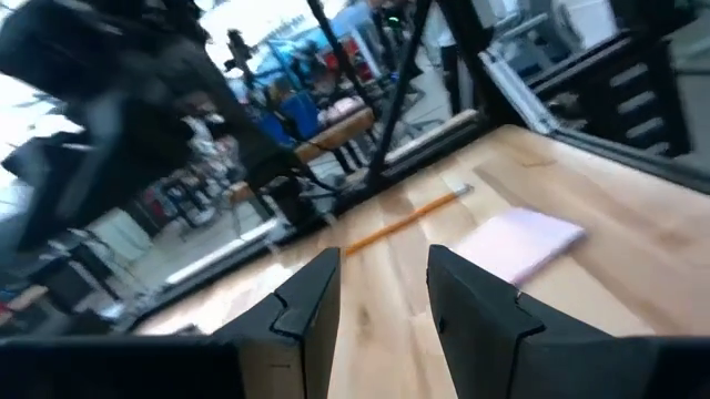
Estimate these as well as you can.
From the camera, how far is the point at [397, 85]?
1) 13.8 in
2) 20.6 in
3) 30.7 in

2

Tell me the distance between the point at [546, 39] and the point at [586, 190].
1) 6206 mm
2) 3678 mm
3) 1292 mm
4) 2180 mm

4

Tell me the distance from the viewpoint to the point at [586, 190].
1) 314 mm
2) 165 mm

1

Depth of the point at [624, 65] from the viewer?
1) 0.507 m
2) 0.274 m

1

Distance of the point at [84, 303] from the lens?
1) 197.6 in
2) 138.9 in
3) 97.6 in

2

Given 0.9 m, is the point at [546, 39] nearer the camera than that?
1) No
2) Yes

1

